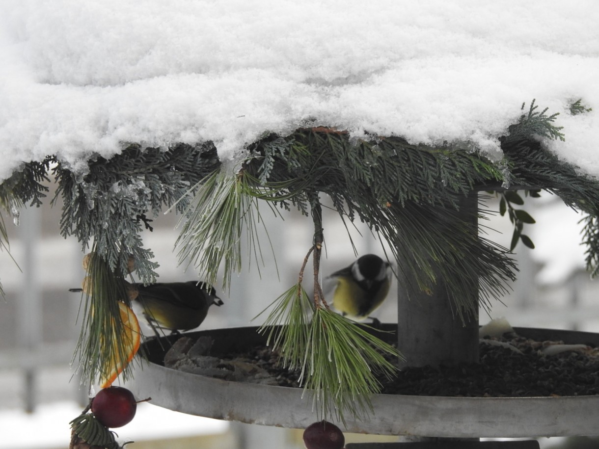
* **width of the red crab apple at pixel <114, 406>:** 35 mm.
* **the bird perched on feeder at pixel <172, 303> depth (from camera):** 930 mm.
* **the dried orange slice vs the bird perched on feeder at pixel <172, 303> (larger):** The bird perched on feeder.
